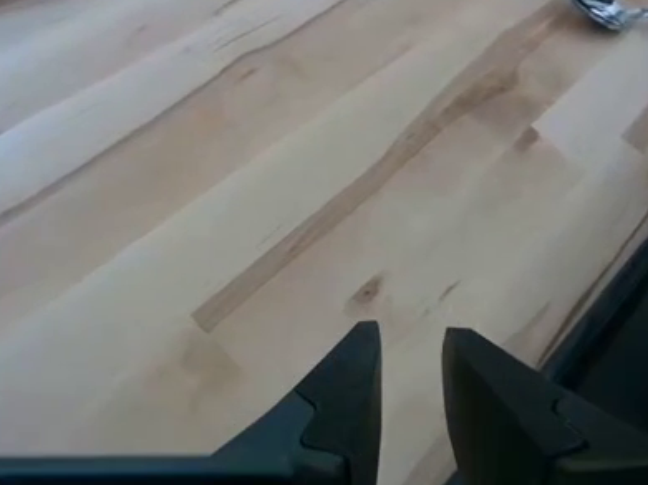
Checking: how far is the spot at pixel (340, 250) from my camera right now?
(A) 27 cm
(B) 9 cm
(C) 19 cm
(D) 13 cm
A
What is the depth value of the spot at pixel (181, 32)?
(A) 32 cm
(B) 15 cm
A
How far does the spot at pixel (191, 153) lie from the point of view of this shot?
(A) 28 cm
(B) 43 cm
A
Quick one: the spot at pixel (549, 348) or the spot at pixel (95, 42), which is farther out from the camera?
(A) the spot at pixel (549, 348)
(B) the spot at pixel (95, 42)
B
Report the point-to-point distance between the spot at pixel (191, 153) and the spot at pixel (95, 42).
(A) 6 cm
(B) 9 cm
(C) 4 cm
B
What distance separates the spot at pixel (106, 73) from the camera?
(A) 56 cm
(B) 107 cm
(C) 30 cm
C
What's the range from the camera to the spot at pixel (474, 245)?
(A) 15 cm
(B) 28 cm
B
